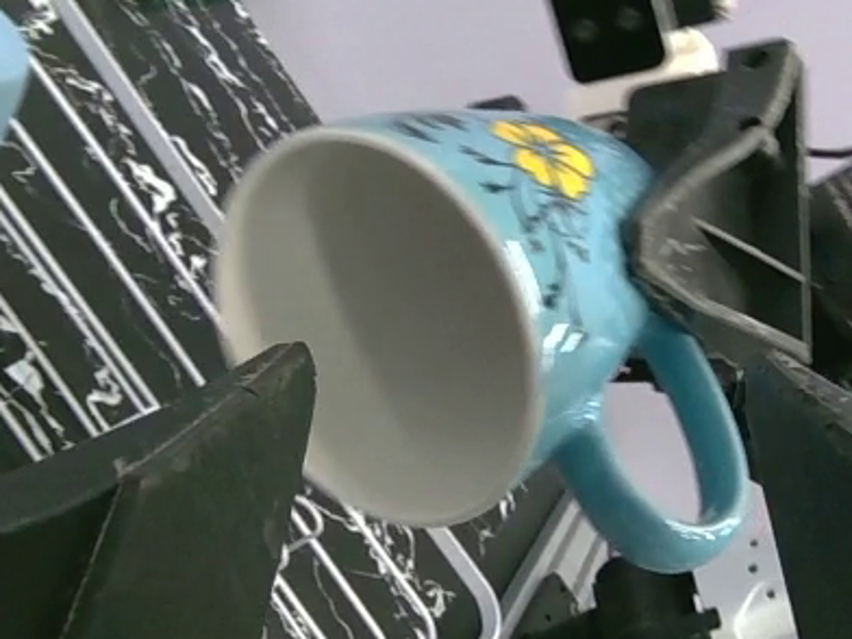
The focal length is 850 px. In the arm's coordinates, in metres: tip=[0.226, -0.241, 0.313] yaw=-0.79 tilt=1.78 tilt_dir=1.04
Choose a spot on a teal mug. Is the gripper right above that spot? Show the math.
Teal mug: pixel (440, 253)
Where the gripper would land: (531, 372)
Gap right in the image ≈ -0.022 m
Gap up in the image ≈ 0.016 m
Image right, in the arm's axes = (cos(yaw), sin(yaw)) = (cos(-0.79), sin(-0.79)) = (0.704, -0.710)
Image up, in the arm's axes = (-sin(yaw), cos(yaw)) = (0.710, 0.704)
Move = gap right × image right + gap up × image up = -0.022 × (0.704, -0.710) + 0.016 × (0.710, 0.704) = (-0.004, 0.027) m
Target = tip + move = (0.226, -0.241) + (-0.004, 0.027) = (0.222, -0.214) m
Distance to move = √((-0.004)² + 0.027²) = 0.027 m
Lined up (within 0.02 m)? 0.027 ≥ 0.02, so no
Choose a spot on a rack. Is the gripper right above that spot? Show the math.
Rack: pixel (40, 407)
Where the gripper would land: (531, 372)
Gap right in the image ≈ -0.020 m
Gap up in the image ≈ 0.199 m, ignoring height (the point only appears below the landing spot because of the viewpoint)
Image right, in the arm's axes = (cos(yaw), sin(yaw)) = (cos(-0.79), sin(-0.79)) = (0.704, -0.710)
Image up, in the arm's axes = (-sin(yaw), cos(yaw)) = (0.710, 0.704)
Move = gap right × image right + gap up × image up = -0.020 × (0.704, -0.710) + 0.199 × (0.710, 0.704) = (0.127, 0.154) m
Target = tip + move = (0.226, -0.241) + (0.127, 0.154) = (0.353, -0.087) m
Distance to move = √(0.127² + 0.154²) = 0.200 m
Lined up (within 0.02 m)? 0.200 ≥ 0.02, so no
